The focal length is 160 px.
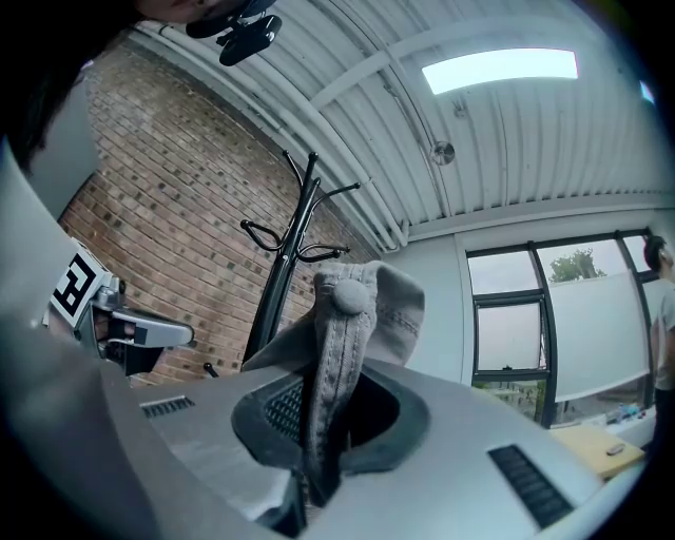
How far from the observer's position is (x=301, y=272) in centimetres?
120.2

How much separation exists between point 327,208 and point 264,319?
4.677 feet

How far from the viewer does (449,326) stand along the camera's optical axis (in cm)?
139.7

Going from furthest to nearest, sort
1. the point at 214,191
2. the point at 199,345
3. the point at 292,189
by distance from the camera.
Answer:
the point at 292,189 → the point at 214,191 → the point at 199,345

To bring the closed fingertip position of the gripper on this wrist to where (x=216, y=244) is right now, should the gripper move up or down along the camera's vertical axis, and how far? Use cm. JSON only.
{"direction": "up", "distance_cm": 21.1}

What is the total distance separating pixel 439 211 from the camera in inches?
71.03

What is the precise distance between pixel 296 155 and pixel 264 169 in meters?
0.388

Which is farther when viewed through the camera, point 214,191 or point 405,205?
point 405,205

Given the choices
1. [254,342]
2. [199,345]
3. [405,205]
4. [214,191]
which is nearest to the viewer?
[254,342]

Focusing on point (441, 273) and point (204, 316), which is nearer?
point (204, 316)

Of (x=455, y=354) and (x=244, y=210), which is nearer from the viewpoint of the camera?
(x=244, y=210)

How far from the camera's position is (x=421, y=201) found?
1.758m

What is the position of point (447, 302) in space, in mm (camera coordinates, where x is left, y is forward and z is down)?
(-1172, 1514, 323)

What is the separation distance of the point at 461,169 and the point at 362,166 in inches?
41.60

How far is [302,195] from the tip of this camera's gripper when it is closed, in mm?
346

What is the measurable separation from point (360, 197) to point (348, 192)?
134 millimetres

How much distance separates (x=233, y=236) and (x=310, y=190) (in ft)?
2.026

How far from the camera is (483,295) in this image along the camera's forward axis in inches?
55.87

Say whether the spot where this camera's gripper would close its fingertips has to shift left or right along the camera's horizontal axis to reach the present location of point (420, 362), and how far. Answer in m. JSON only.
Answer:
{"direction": "right", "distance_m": 0.844}

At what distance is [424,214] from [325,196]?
1909 mm

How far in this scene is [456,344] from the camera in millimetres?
1283

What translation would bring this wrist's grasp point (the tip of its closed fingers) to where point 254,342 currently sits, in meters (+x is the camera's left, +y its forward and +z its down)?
(0.163, 0.178, 0.088)

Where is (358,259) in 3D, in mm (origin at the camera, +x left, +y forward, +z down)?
(-222, 1858, -145)

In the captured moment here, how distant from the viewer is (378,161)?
145.2cm

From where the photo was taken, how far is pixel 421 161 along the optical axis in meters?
1.332

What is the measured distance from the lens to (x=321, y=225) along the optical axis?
4.691 ft

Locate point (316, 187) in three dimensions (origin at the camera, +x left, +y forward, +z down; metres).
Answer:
(0.083, 0.549, -0.317)
